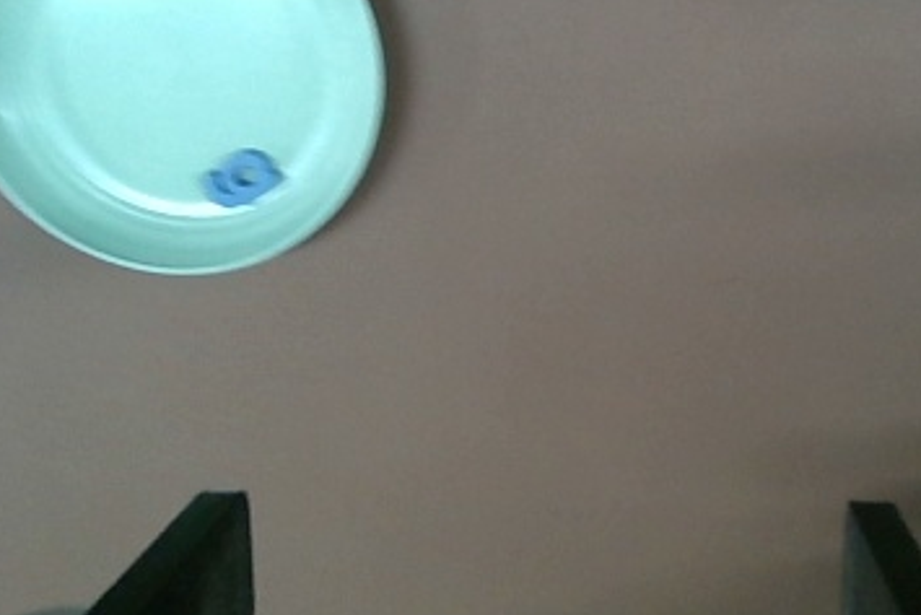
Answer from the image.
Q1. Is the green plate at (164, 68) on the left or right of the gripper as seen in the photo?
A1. Aligning the TCP with the green plate at (164, 68) requires a shift to the left.

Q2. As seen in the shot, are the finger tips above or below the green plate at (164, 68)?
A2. The finger tips appear below the green plate at (164, 68) in the shot.

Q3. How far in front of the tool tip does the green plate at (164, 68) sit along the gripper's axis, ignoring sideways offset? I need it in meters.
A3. Counting only the direction the gripper points, the green plate at (164, 68) is ahead of the jaw tips by 0.327 m.

